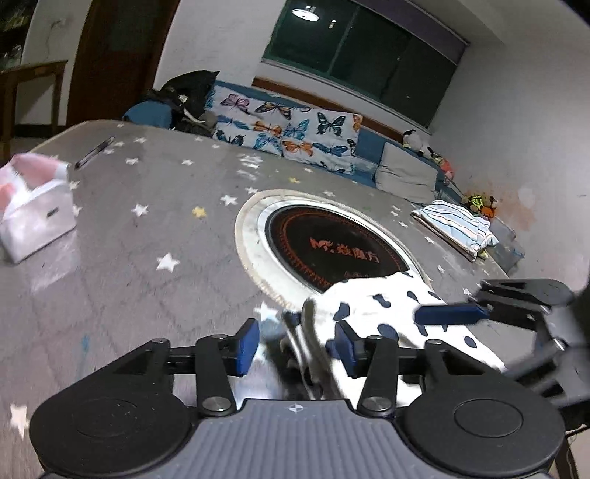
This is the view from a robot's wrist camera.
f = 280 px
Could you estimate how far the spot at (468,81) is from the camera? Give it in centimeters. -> Estimated at 204.7 cm.
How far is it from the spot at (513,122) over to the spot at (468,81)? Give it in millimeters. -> They're about 864 mm apart.
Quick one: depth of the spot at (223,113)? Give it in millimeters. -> Close to 1597 mm.
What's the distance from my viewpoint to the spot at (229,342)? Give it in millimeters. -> Around 107 mm.
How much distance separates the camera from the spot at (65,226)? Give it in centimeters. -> About 20.7 cm from the camera.
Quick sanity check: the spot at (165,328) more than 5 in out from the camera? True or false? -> True.
